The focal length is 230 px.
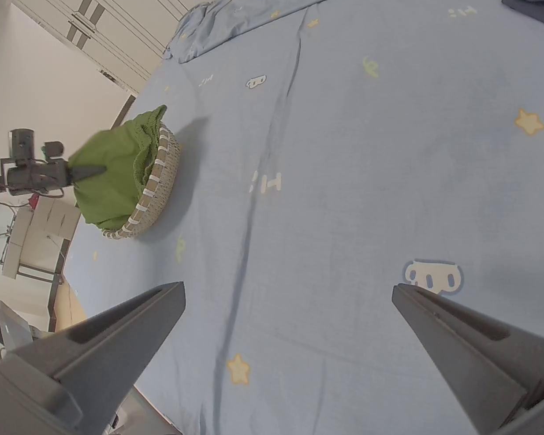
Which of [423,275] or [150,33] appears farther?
[150,33]

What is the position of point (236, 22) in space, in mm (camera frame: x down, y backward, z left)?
(-602, -547, 120)

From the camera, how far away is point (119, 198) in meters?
0.40

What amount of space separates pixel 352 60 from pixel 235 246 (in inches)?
13.36

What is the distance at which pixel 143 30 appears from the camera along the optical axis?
3.643ft

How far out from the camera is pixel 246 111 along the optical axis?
1.295 ft

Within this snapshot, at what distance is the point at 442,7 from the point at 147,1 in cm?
156.1

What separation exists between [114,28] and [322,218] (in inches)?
78.19

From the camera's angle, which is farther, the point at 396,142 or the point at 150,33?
the point at 150,33

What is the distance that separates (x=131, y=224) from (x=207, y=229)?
14.7 centimetres

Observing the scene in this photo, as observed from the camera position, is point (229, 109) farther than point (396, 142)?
Yes

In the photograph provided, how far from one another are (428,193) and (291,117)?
0.741 feet

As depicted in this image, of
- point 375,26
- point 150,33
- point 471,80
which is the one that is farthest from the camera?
point 150,33

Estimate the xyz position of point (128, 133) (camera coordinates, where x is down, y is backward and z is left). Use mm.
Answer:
(-173, -432, 321)

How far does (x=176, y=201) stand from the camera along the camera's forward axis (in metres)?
0.42

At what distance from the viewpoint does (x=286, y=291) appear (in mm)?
252

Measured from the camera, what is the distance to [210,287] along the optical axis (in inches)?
12.31

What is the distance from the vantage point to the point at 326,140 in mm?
280

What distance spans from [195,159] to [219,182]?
10.5 centimetres

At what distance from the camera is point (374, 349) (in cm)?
18.7

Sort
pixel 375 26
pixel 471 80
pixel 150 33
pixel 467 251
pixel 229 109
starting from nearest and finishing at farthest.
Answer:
pixel 467 251 < pixel 471 80 < pixel 375 26 < pixel 229 109 < pixel 150 33

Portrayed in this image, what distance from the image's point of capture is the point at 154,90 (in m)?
0.81

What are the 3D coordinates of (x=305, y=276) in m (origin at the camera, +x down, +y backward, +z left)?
(0.064, -0.245, -0.036)
